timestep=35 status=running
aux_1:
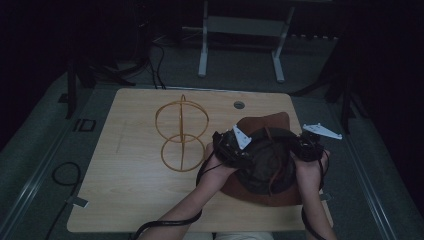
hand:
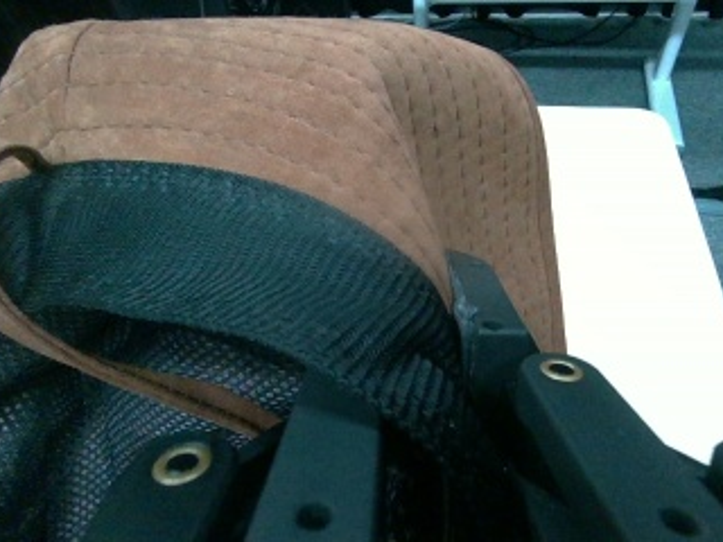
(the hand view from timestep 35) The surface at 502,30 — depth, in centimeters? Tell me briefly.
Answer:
191.1 centimeters from the camera.
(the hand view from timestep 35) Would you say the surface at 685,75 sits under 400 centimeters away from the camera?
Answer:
yes
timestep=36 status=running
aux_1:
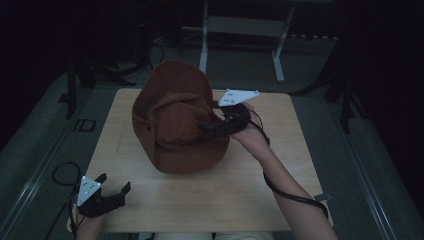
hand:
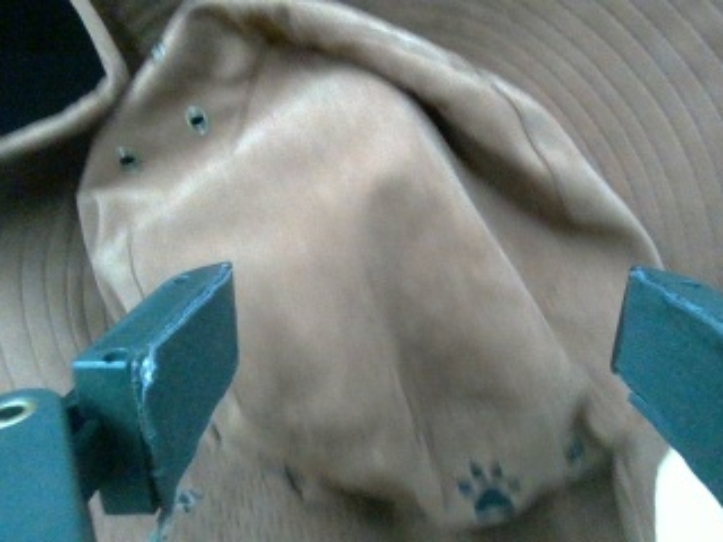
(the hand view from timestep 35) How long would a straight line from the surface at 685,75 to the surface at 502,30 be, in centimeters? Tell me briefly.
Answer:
approx 68.6 centimeters
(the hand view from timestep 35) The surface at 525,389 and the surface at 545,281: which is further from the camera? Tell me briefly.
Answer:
The surface at 545,281, I'd say.
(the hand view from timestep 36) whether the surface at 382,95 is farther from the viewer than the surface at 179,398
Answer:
yes
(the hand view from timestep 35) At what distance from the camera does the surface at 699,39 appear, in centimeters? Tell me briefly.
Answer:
I'd estimate 171.4 centimeters.
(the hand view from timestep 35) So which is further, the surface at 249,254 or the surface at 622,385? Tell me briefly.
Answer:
The surface at 622,385 is the more distant one.
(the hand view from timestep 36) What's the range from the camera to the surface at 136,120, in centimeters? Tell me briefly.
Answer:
19.9 centimeters.
